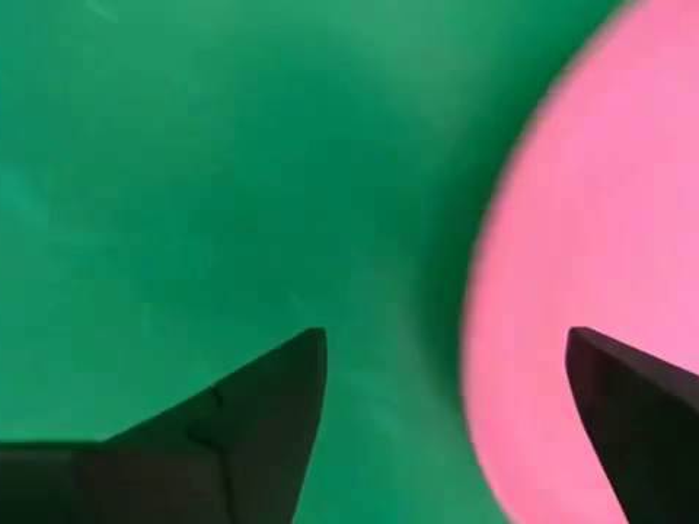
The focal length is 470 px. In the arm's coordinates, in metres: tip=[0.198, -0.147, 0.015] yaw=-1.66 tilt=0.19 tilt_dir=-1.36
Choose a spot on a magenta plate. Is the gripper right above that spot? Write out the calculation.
Magenta plate: at (660, 205)
Where the gripper would land: (421, 305)
Offset right in the picture ~ 0.070 m
Offset up in the picture ~ 0.026 m
Picture right, in the arm's axes = (cos(yaw), sin(yaw)) = (cos(-1.66), sin(-1.66)) = (-0.089, -0.996)
Picture up, in the arm's axes = (-sin(yaw), cos(yaw)) = (0.996, -0.089)
Move = offset right * picture right + offset up * picture up = 0.070 * (-0.089, -0.996) + 0.026 * (0.996, -0.089) = (0.020, -0.072) m
Goal = tip + move = (0.198, -0.147) + (0.020, -0.072) = (0.218, -0.219) m
Length of the move = sqrt(0.020**2 + (-0.072)**2) = 0.075 m
Lined up (within 0.02 m)? 0.075 >= 0.02, so no
